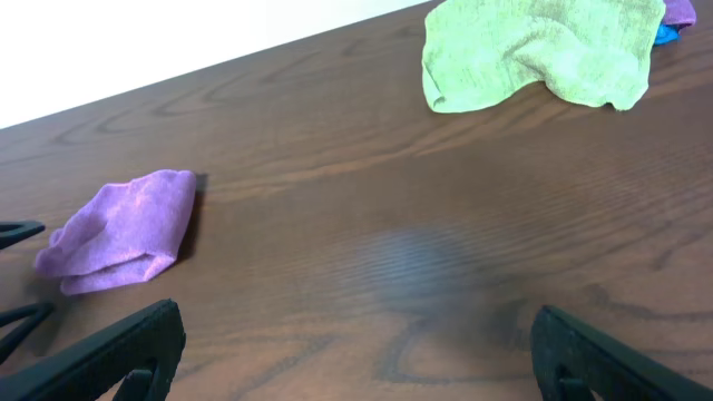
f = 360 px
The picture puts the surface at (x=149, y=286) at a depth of fifteen inches.
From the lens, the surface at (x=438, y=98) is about seventeen inches away.
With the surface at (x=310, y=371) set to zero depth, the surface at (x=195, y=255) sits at four inches.
